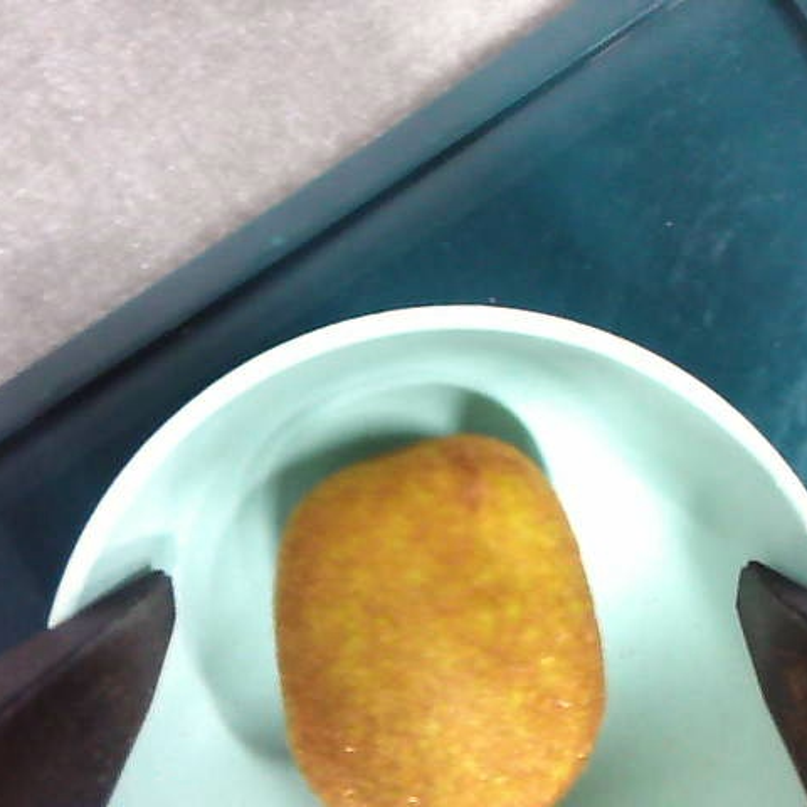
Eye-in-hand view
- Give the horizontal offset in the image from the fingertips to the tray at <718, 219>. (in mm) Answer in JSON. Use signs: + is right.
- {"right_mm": 57}
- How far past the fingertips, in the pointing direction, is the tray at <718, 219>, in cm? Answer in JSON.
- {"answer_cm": 7.0}
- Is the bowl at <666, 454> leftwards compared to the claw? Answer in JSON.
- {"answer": false}
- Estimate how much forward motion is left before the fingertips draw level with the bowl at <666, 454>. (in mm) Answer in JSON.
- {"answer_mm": 30}
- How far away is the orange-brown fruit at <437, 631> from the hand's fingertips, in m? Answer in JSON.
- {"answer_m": 0.008}
